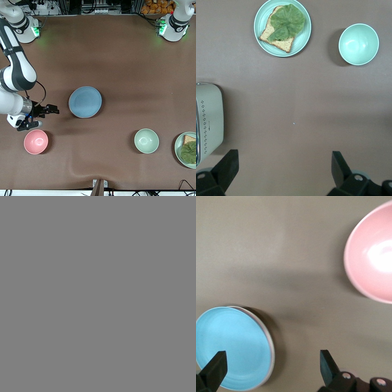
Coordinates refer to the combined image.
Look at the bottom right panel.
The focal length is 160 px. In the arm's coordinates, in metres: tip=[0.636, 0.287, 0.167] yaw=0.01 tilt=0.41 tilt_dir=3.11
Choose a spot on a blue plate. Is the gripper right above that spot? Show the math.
Blue plate: pixel (231, 347)
Where the gripper would land: (311, 316)
Gap right in the picture ≈ -0.189 m
Gap up in the picture ≈ -0.086 m
Picture right, in the arm's axes = (cos(yaw), sin(yaw)) = (cos(0.01), sin(0.01)) = (1.000, 0.010)
Picture up, in the arm's axes = (-sin(yaw), cos(yaw)) = (-0.010, 1.000)
Move = gap right · picture right + gap up · picture up = -0.189 · (1.000, 0.010) + (-0.086) · (-0.010, 1.000) = (-0.188, -0.088) m
New position = tip + move = (0.636, 0.287) + (-0.188, -0.088) = (0.448, 0.199) m
Length of the move = √((-0.188)² + (-0.088)²) = 0.208 m
Lined up (within 0.02 m)? 0.208 ≥ 0.02, so no
